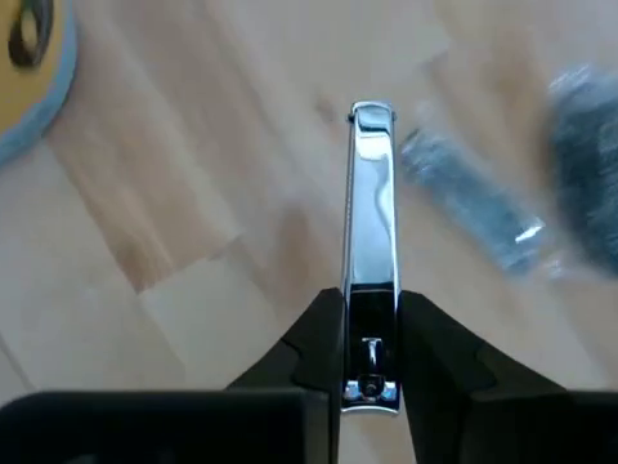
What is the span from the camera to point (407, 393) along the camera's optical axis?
0.287ft

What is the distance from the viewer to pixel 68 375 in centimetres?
15.0

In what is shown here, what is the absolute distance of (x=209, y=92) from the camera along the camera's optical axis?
172 mm

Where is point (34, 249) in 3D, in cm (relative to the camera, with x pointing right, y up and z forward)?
(-9.8, -0.6, 15.3)

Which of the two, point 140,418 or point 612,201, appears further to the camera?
point 612,201

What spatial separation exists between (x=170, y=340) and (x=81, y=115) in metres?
0.092

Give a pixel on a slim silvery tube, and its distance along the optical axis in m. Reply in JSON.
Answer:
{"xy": [371, 221], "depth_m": 0.103}

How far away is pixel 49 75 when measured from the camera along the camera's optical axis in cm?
14.3

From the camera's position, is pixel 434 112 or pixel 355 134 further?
pixel 434 112

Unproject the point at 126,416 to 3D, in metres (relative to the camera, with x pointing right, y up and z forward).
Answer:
(-0.015, -0.016, 0.036)

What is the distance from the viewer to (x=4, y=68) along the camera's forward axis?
0.402ft

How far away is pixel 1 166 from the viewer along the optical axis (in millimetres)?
155

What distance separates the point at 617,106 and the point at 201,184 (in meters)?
0.206

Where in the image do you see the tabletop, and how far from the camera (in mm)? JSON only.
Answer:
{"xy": [214, 193], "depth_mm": 167}

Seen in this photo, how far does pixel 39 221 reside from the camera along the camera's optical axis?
15.5cm

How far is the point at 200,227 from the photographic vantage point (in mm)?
164

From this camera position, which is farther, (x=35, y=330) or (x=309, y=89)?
(x=309, y=89)

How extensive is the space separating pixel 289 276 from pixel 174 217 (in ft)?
0.163

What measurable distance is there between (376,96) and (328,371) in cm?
14.8
